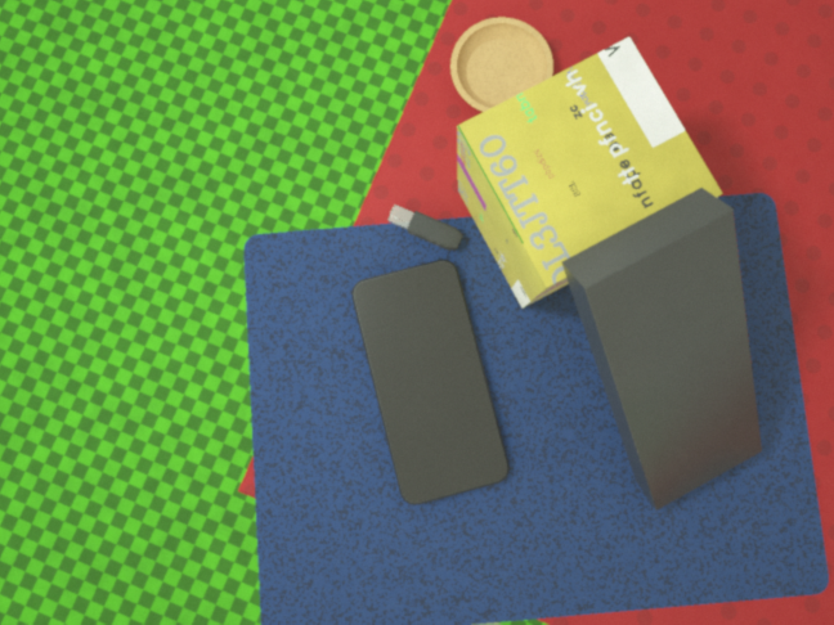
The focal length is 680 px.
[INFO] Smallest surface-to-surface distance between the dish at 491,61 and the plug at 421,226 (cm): 8.3
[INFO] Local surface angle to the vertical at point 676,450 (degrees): 46
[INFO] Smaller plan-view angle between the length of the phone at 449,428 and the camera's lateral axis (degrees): 76
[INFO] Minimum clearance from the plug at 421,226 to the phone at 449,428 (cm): 0.7
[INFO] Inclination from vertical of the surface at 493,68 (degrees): 90
